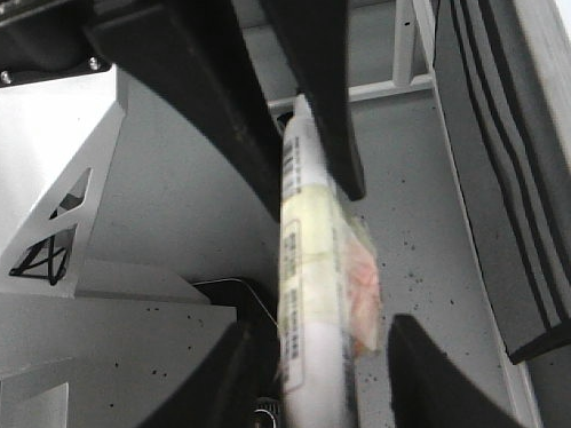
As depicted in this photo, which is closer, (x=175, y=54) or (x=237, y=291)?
(x=175, y=54)

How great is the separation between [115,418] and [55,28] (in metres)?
0.383

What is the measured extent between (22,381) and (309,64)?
0.369 metres

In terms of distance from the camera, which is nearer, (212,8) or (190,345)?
(212,8)

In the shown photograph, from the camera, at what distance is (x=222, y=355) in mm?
97

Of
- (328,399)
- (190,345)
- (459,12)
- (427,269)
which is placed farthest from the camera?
(427,269)

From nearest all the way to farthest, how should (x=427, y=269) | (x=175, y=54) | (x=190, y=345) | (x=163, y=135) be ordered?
(x=175, y=54)
(x=190, y=345)
(x=427, y=269)
(x=163, y=135)

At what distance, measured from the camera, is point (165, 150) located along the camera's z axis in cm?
128.4

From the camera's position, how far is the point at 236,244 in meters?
1.180

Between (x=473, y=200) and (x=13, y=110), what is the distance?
17.77 inches

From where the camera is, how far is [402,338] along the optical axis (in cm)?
10.1

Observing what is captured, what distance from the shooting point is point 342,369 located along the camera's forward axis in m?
0.108

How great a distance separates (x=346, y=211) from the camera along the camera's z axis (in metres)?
0.142

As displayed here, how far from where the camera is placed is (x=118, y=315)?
0.650 m

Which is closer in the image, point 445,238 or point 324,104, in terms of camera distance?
point 324,104

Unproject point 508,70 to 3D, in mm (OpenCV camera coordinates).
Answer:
(173, -112, 427)

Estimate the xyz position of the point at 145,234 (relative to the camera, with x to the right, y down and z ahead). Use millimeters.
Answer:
(-296, 42, 1218)

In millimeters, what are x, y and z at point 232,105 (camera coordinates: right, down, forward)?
(-12, -26, 134)

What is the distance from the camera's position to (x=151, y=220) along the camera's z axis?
4.025 feet

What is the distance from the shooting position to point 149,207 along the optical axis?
1.239m

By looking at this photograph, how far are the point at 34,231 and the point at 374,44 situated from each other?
0.990m

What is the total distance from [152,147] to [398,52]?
0.589 metres

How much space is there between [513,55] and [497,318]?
0.301 m
